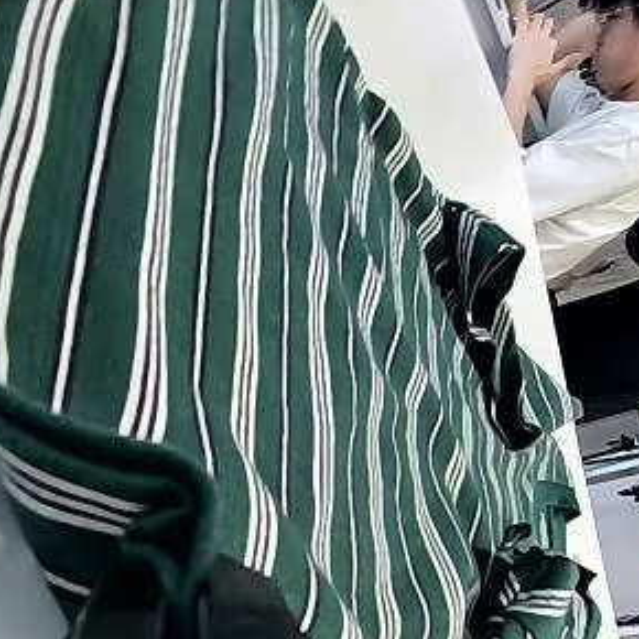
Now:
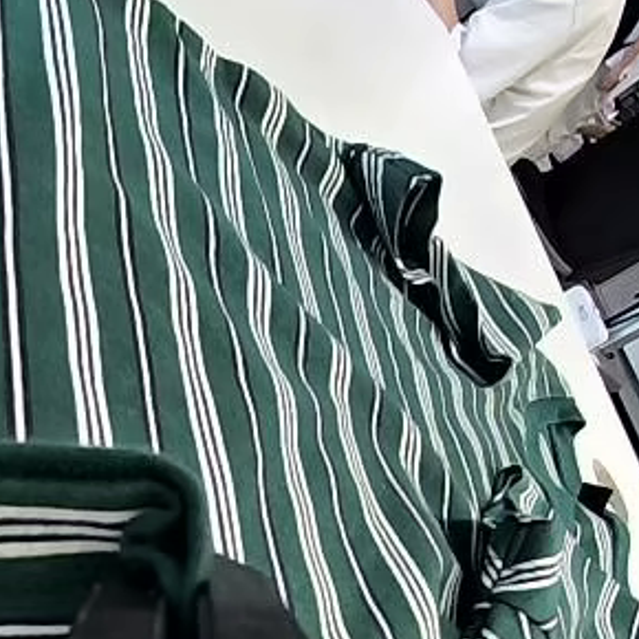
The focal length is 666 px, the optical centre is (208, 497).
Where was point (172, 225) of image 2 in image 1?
[318, 209]
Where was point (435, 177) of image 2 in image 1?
[519, 249]
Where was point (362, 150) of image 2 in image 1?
[462, 209]
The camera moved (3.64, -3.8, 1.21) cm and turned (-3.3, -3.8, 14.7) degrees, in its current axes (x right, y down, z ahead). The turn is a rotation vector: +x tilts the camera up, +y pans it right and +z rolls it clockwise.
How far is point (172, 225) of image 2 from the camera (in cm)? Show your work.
Same point in image 1: (318, 209)
Lens distortion: small
With the camera's turn undone = (318, 209) rotated by (3.3, 3.8, -14.7) degrees = (282, 134)
Parallax in x = 282 - 172 = 110 px
Pixels from centre = 282 - 208 = 74 px
Depth = (focal length * move right - pixels from centre * move ahead) / parallax = (666 * 3.64 - 74 * 1.21) / 110 = (2424.24 - 89.54) / 110 = 2334.7 / 110 = 21.2 cm
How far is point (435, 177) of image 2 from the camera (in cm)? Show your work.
Same point in image 1: (519, 249)
Lens distortion: small
With the camera's turn undone = (519, 249) rotated by (3.3, 3.8, -14.7) degrees = (500, 114)
Parallax in x = 500 - 435 = 65 px
Pixels from centre = 500 - 208 = 292 px
Depth = (focal length * move right - pixels from centre * move ahead) / parallax = (666 * 3.64 - 292 * 1.21) / 65 = (2424.24 - 353.32) / 65 = 2070.92 / 65 = 31.9 cm
